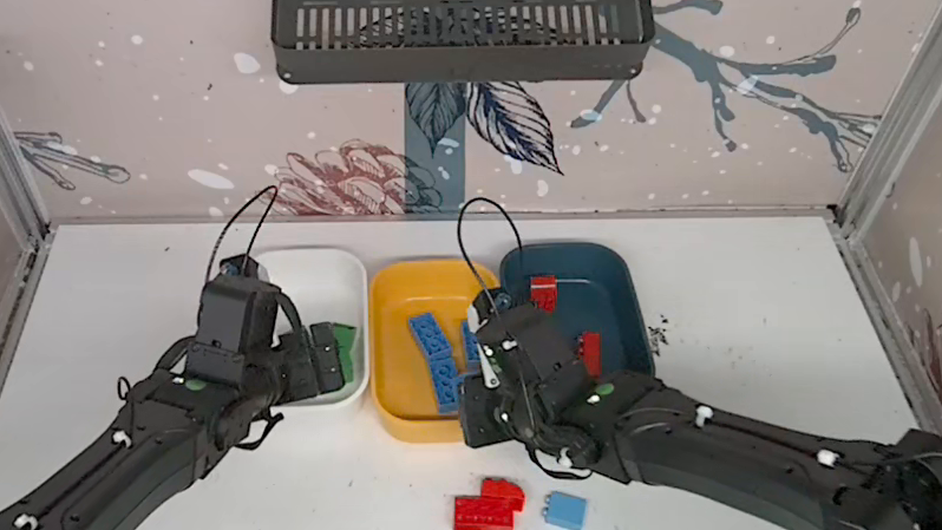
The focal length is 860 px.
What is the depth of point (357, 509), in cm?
95.2
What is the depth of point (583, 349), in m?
1.05
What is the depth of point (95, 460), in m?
0.55
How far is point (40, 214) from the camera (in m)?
1.26
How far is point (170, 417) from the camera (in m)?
0.61
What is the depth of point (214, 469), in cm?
65.4
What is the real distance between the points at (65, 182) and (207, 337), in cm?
65.4
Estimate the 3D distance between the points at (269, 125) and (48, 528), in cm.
77.2
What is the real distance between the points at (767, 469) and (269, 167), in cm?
84.5
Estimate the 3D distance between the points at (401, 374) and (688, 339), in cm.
37.0
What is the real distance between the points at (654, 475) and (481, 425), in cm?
22.4
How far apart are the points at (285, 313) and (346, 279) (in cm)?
38.9
